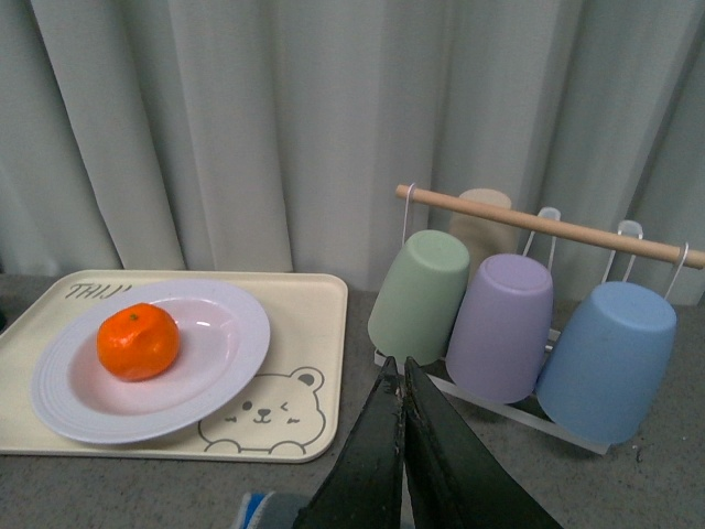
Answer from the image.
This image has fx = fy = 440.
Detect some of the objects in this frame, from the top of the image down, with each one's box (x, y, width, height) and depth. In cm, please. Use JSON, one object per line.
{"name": "gray curtain", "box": [0, 0, 705, 290], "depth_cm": 46.0}
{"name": "cup drying rack", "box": [395, 184, 310, 271], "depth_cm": 34.0}
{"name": "beige cup", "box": [448, 188, 71, 95], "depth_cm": 41.6}
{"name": "green cup", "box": [368, 230, 102, 135], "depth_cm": 35.6}
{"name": "purple cup", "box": [446, 253, 107, 150], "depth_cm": 33.1}
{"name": "beige bear tray", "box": [0, 271, 348, 192], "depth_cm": 41.3}
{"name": "white plate", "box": [31, 280, 239, 164], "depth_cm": 49.1}
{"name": "blue cup", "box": [536, 282, 140, 162], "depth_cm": 30.0}
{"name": "orange fruit", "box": [97, 303, 83, 78], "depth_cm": 41.3}

